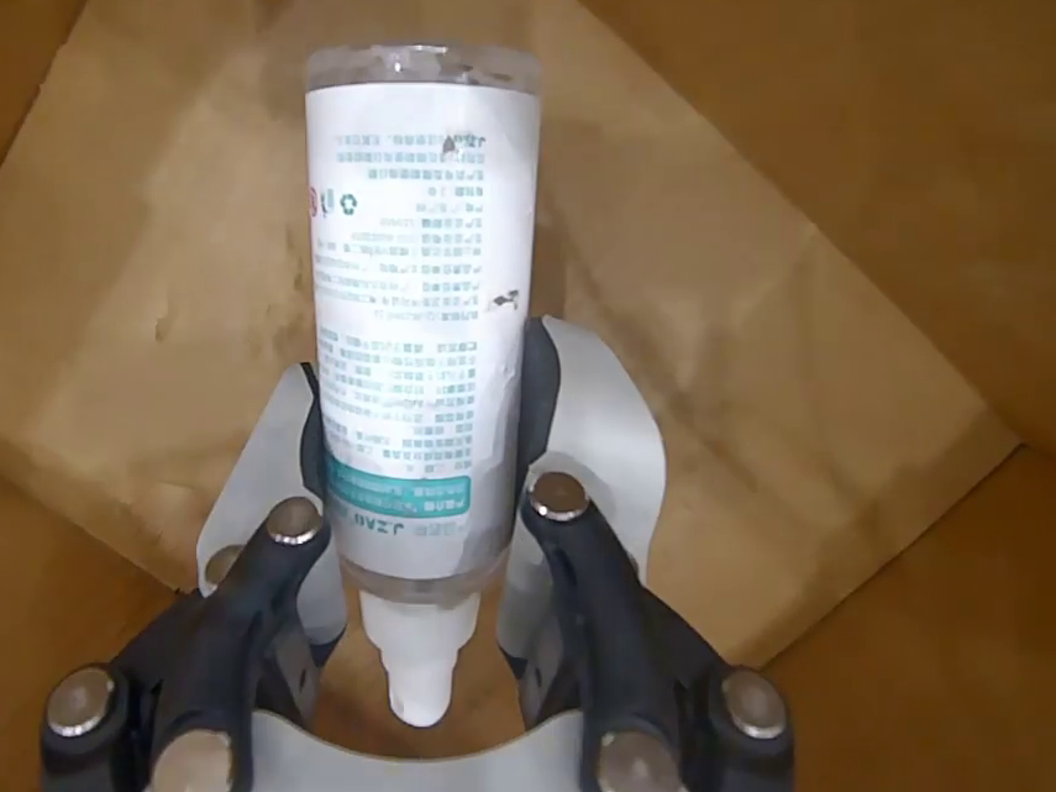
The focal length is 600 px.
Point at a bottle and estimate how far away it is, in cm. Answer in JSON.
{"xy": [421, 139], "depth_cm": 8.2}
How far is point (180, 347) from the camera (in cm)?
18.4
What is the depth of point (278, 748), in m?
0.06
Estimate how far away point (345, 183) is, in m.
0.09
